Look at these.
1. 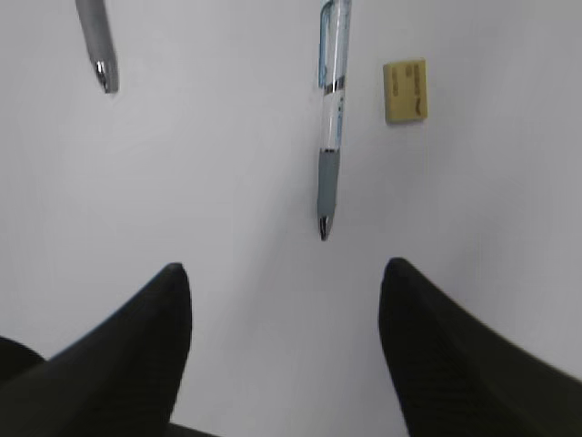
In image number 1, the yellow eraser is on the right.
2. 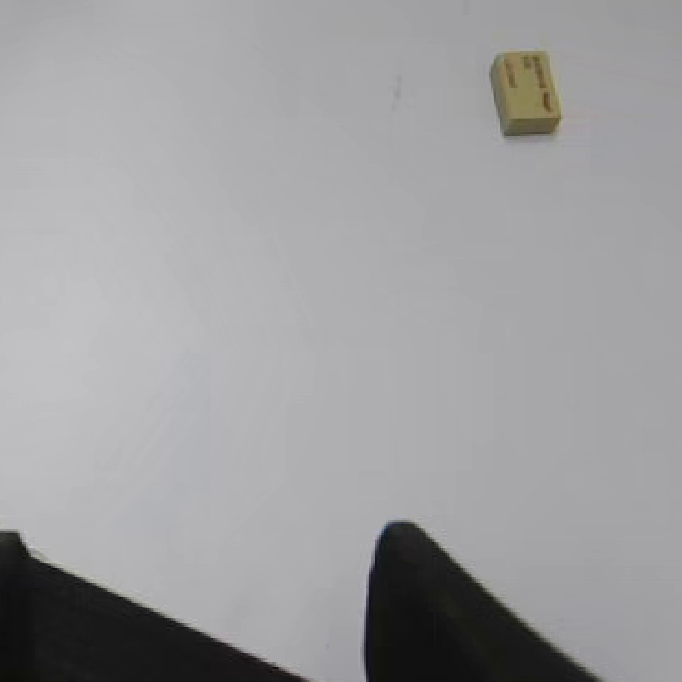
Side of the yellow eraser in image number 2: right.
